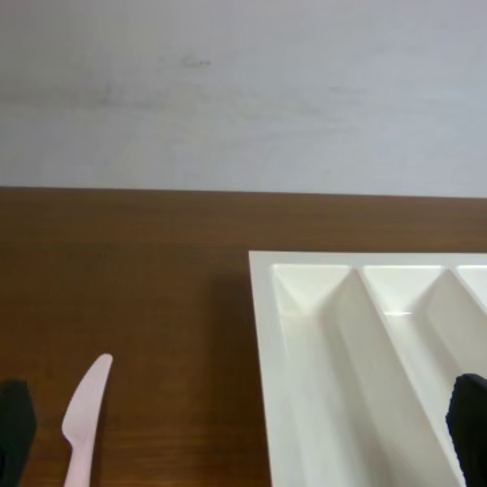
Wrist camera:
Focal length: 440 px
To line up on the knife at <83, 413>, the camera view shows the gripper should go down.
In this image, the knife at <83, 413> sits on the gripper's left.
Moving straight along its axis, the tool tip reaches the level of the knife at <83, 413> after 13.5 centimetres.
